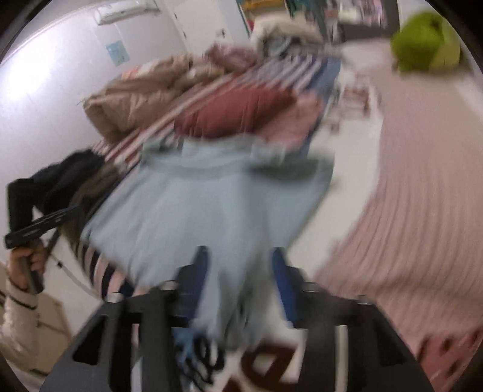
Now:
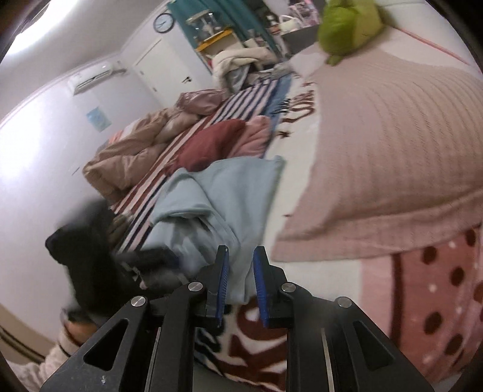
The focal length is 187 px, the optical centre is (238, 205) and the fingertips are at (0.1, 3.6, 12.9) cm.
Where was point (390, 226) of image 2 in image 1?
[439, 307]
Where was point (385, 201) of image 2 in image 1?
[451, 283]
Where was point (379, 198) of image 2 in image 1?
[447, 278]
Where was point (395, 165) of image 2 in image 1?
[475, 241]
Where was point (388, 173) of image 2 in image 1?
[468, 249]
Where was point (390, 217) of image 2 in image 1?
[442, 299]
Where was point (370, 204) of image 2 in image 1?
[436, 281]
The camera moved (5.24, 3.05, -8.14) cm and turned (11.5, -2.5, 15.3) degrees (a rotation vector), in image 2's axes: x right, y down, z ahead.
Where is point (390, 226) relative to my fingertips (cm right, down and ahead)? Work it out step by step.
Same point in image 1: (439, 307)
Lens distortion: too large to triangulate
Depth by eye ≈ 12.5 cm
Right of the camera ≈ 13.7 cm
Down from the camera ≈ 1.9 cm
Offset = (right, down, depth) - fingertips = (13.7, 1.9, 12.5) - (0.1, 3.6, 12.9) = (13.6, -1.7, -0.4) cm
Between the fingers? no
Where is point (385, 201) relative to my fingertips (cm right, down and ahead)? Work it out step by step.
Same point in image 1: (451, 283)
Lens distortion: too large to triangulate
Depth by eye ≈ 12.6 cm
Right of the camera ≈ 12.9 cm
Down from the camera ≈ -0.4 cm
Offset = (right, down, depth) - fingertips = (12.9, -0.4, 12.6) - (0.1, 3.6, 12.9) = (12.8, -4.0, -0.3) cm
Between the fingers? no
